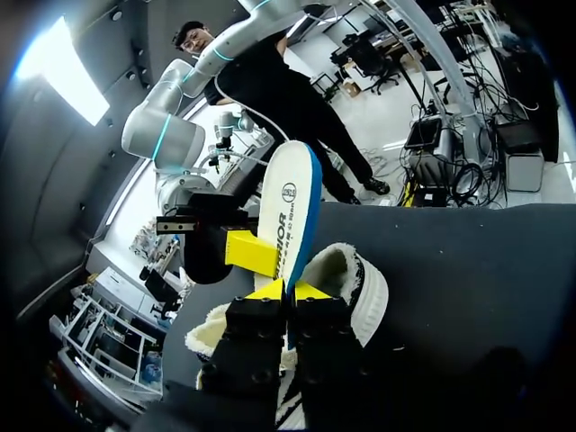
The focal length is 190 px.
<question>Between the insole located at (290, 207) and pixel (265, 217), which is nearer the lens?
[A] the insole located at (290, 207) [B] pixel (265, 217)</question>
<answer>A</answer>
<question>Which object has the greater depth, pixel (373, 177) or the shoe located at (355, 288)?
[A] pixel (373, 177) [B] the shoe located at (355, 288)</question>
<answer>A</answer>
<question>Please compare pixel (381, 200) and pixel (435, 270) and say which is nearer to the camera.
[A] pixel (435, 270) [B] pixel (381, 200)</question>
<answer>A</answer>
